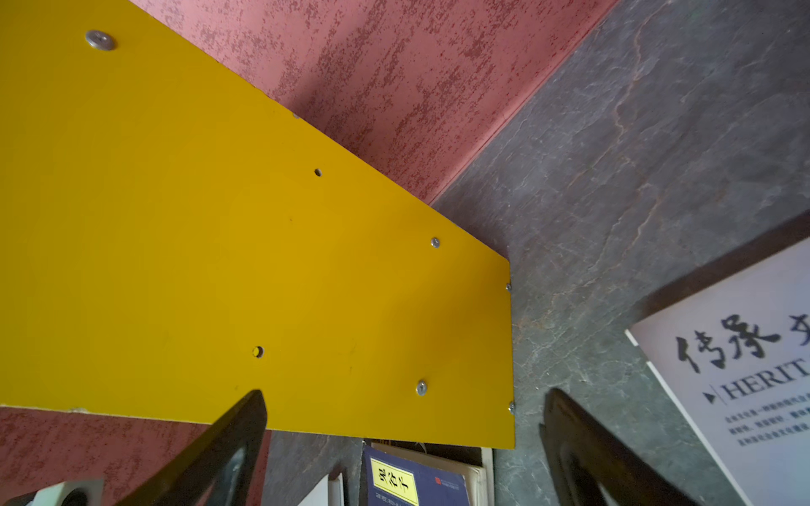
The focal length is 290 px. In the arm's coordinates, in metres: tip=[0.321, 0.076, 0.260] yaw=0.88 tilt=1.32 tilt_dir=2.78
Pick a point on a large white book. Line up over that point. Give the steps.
Large white book: pixel (724, 345)
Spot straight below the gripper: (658, 457)
Gap right in the image ≈ 0.072 m
Gap up in the image ≈ 0.049 m
Image right, in the arm's axes = (cos(yaw), sin(yaw)) = (cos(0.88), sin(0.88)) = (0.637, 0.771)
Image up, in the arm's axes = (-sin(yaw), cos(yaw)) = (-0.771, 0.637)
Move = gap right × image right + gap up × image up = 0.072 × (0.637, 0.771) + 0.049 × (-0.771, 0.637) = (0.008, 0.087) m
New position = tip + move = (0.321, 0.076) + (0.008, 0.087) = (0.329, 0.163) m
Distance to move = √(0.008² + 0.087²) = 0.087 m
Lined up before moving (within 0.02 m)? 0.087 ≥ 0.02, so no
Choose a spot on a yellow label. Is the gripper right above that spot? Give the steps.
Yellow label: pixel (395, 480)
Spot straight below the gripper: (658, 457)
Gap right in the image ≈ -0.257 m
Gap up in the image ≈ -0.004 m
Image right, in the arm's axes = (cos(yaw), sin(yaw)) = (cos(0.88), sin(0.88)) = (0.637, 0.771)
Image up, in the arm's axes = (-sin(yaw), cos(yaw)) = (-0.771, 0.637)
Move = gap right × image right + gap up × image up = -0.257 × (0.637, 0.771) + (-0.004) × (-0.771, 0.637) = (-0.161, -0.201) m
New position = tip + move = (0.321, 0.076) + (-0.161, -0.201) = (0.160, -0.125) m
Distance to move = √((-0.161)² + (-0.201)²) = 0.258 m
Lined up (within 0.02 m)? 0.258 ≥ 0.02, so no
